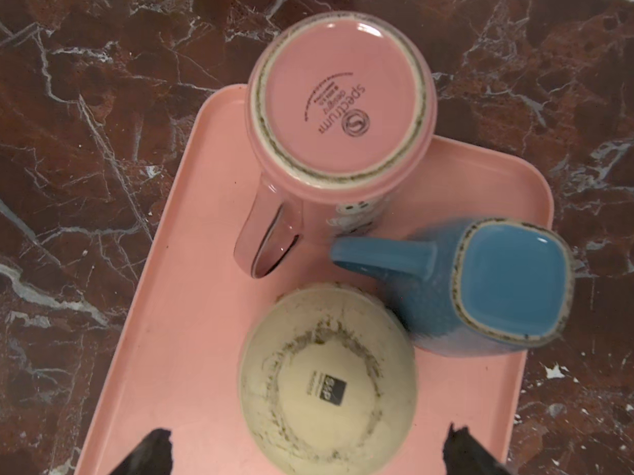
State whether the gripper appears to the left or right of the blue mug @ (478, 279) in the photo.
left
Moving forward 2 inches, would the gripper's fingertips go farther than the blue mug @ (478, 279)? Yes or no?
no
